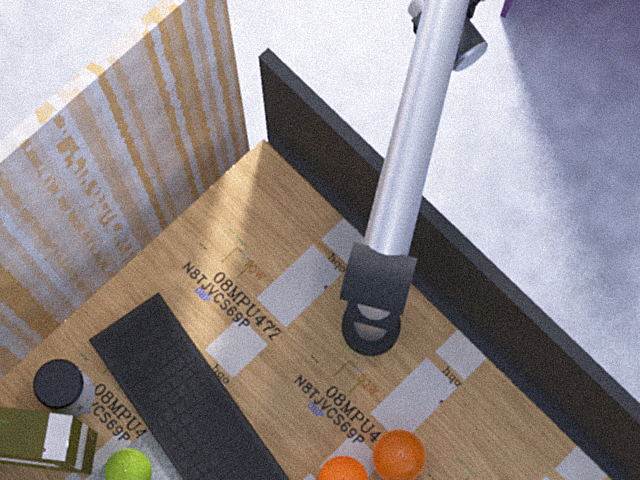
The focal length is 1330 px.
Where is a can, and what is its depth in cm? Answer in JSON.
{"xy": [63, 388], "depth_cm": 192.4}
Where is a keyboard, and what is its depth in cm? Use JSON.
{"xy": [182, 397], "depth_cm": 201.4}
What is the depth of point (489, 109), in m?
2.98
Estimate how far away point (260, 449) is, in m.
2.00
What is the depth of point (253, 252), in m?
2.09
